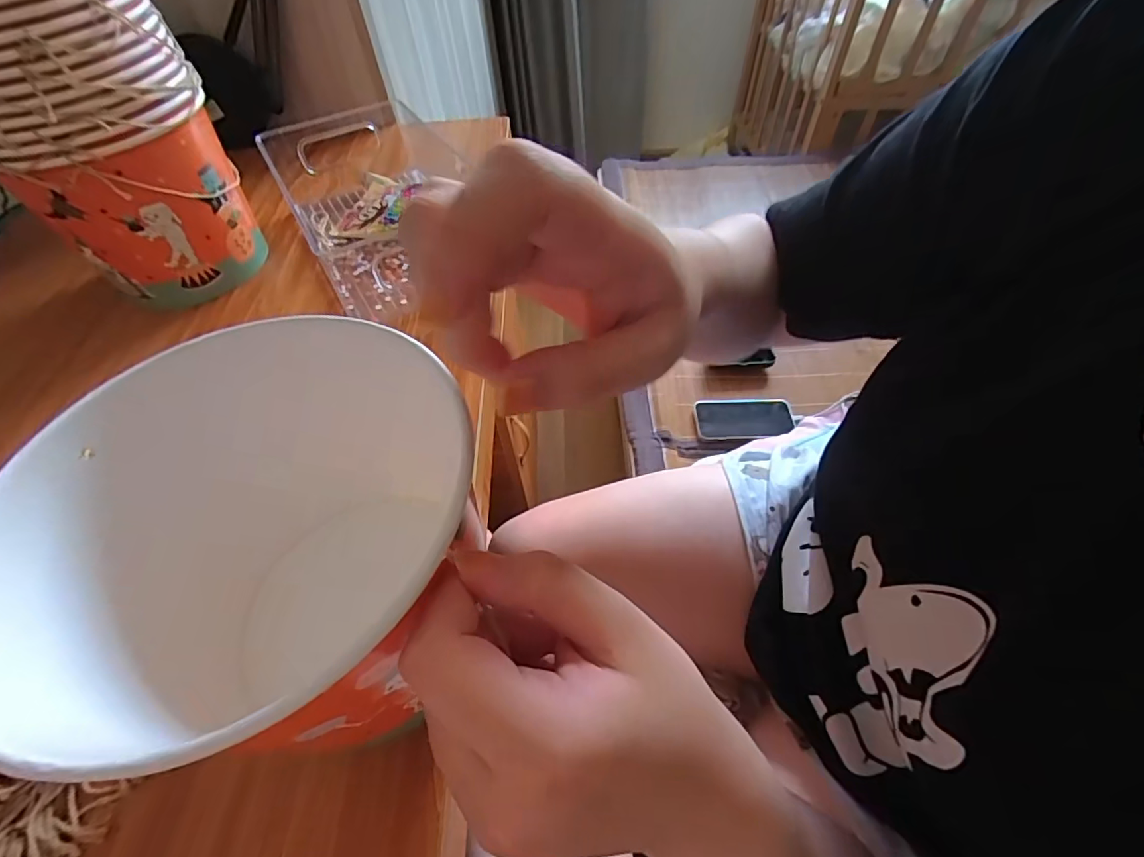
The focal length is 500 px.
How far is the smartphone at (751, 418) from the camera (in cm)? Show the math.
Edge pixels: (695, 421), (793, 419)
Real size across the view ≈ 15.4 cm
Apparent size = √((793 - 695)² + (421 - 419)²) = 98 px
Distance = focal length · real size / apparent size = 500 · 15.4 / 98 = 78.6 cm
